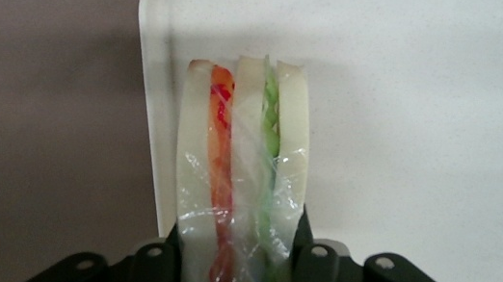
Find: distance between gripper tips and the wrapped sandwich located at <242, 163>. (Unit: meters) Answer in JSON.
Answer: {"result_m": 0.046}
